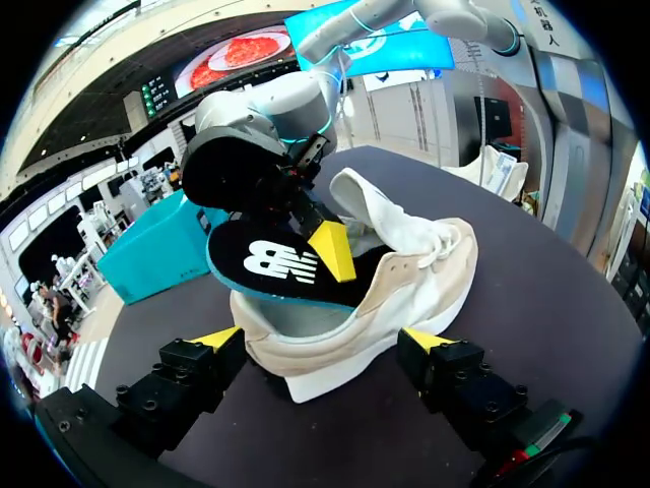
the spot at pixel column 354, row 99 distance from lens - 4.62 meters.
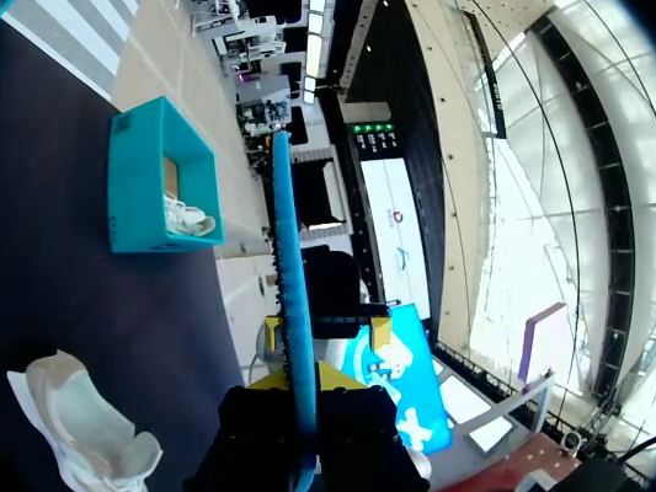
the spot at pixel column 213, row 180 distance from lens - 0.73 meters.
